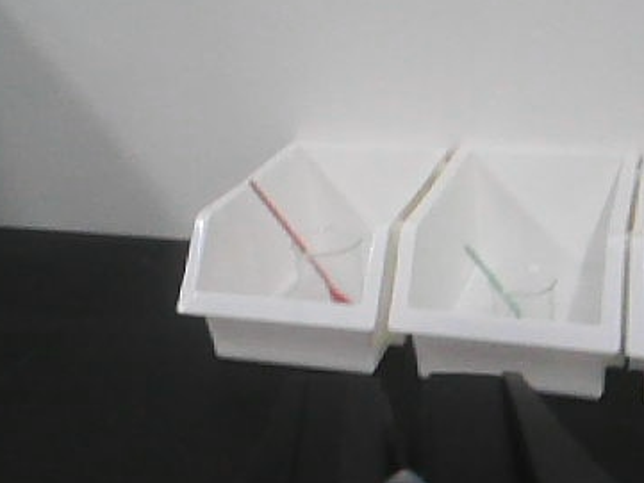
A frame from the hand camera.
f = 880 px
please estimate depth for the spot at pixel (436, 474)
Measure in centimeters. Approximately 9.1 centimeters.
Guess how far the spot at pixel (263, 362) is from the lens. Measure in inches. Around 26.5 inches.
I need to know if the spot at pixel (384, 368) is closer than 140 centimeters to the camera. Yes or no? Yes.
